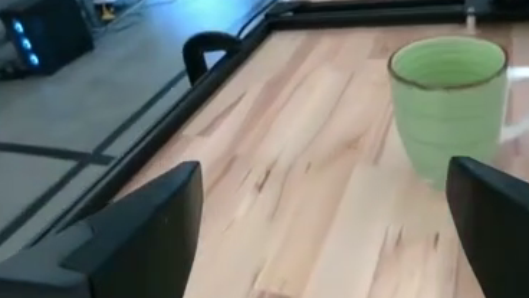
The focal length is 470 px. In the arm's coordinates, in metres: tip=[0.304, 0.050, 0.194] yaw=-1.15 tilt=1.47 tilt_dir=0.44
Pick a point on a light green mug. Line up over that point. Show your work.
Light green mug: at (444, 115)
Spot straight below the gripper: below the image
Offset right in the image ~ 0.090 m
Offset up in the image ~ 0.201 m
Image right, in the arm's axes = (cos(yaw), sin(yaw)) = (cos(-1.15), sin(-1.15)) = (0.408, -0.913)
Image up, in the arm's axes = (-sin(yaw), cos(yaw)) = (0.913, 0.408)
Move = offset right * image right + offset up * image up = 0.090 * (0.408, -0.913) + 0.201 * (0.913, 0.408) = (0.220, 0.000) m
New position = tip + move = (0.304, 0.050) + (0.220, 0.000) = (0.524, 0.050) m
Distance to move = sqrt(0.220**2 + 0.000**2) = 0.220 m
Already lined up (within 0.02 m)? 0.220 >= 0.02, so no
